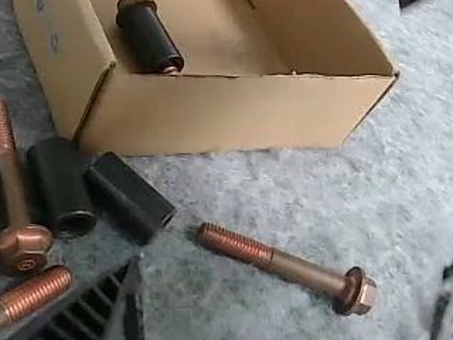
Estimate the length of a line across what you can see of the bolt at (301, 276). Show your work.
Actual size ≈ 7.1 cm
Endpoints: (202, 246), (374, 298)
Size in the image = √((374 − 202)² + (298 − 246)²) = 180 px
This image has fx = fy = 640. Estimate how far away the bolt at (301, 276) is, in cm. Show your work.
Depth = focal length × actual size / size in the image = 640 × 7.1 / 180 = 25.2 cm
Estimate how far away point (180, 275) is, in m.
0.24
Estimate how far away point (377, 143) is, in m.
0.35
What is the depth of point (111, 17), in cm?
31.6
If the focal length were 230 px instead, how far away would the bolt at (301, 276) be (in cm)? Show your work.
Depth = focal length × actual size / size in the image = 230 × 7.1 / 180 = 9.1 cm
